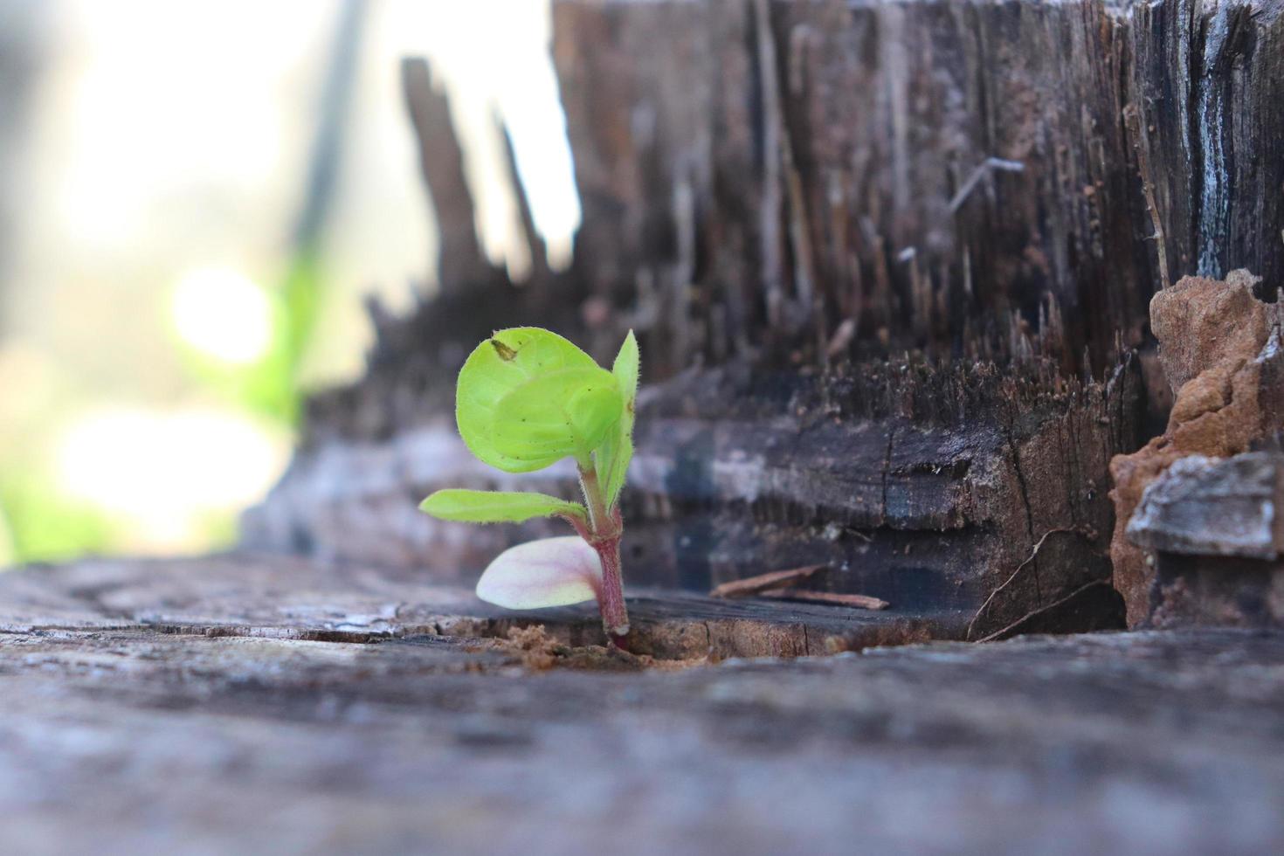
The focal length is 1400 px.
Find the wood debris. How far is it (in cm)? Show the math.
Position in the image: (764, 582)
Edges: (709, 596), (827, 566)
Size in the image = √((827 - 709)² + (596 - 566)²) = 122 px
True size ≈ 1.8 cm
Depth = focal length × true size / size in the image = 1400 × 1.8 / 122 = 20.7 cm
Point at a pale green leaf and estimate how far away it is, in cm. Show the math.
Position in the image: (624, 428)
Edges: (609, 507), (631, 331)
Size in the image = √((631 - 609)² + (507 - 331)²) = 177 px
True size ≈ 2.2 cm
Depth = focal length × true size / size in the image = 1400 × 2.2 / 177 = 17.4 cm
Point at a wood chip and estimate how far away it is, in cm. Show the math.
Position in the image: (825, 598)
Edges: (759, 592), (890, 604)
Size in the image = √((890 - 759)² + (604 - 592)²) = 132 px
True size ≈ 1.8 cm
Depth = focal length × true size / size in the image = 1400 × 1.8 / 132 = 19.1 cm
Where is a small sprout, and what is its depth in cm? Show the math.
Position in the image: (535, 432)
Edges: (535, 327), (564, 604)
Size in the image = √((564 - 535)² + (604 - 327)²) = 279 px
True size ≈ 3.4 cm
Depth = focal length × true size / size in the image = 1400 × 3.4 / 279 = 17.1 cm
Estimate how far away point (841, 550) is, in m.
0.199
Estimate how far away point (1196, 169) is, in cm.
18.1
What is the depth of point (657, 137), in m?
0.296
